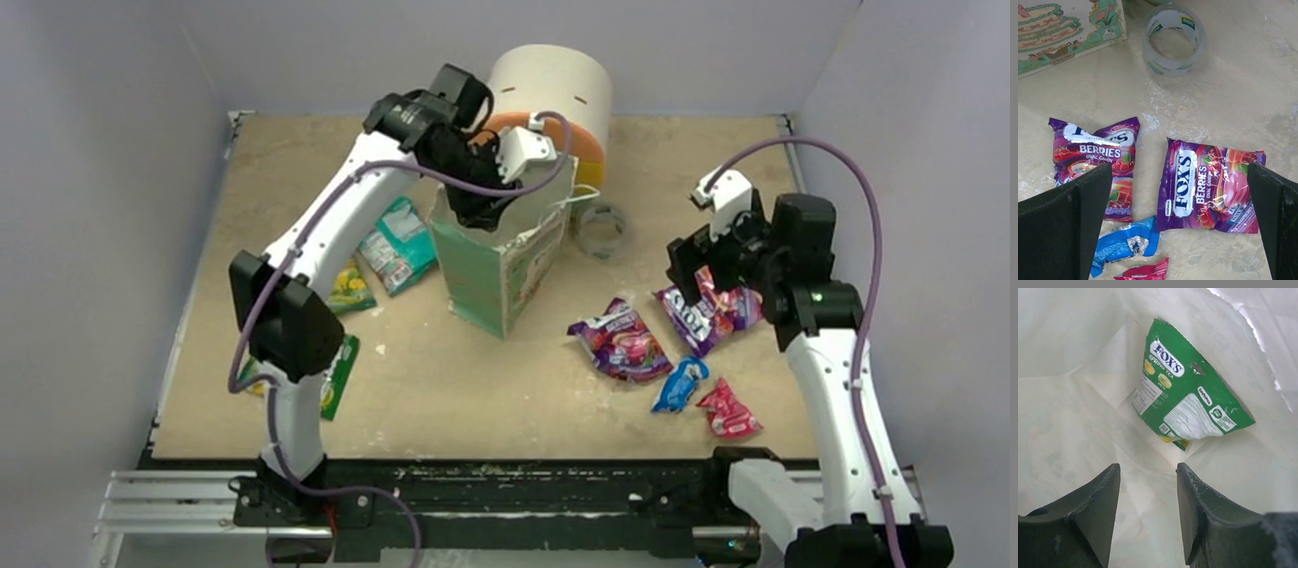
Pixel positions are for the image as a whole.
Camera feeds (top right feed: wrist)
How far is the purple packet at <1209, 187> displaced sideways from the gripper fingers?
A: left 4.1 centimeters
B: right 4.1 centimeters
B
Would the purple packet at <1209, 187> remain out ahead of the end effector after it moves 4 centimeters forward?
A: Yes
B: No
A
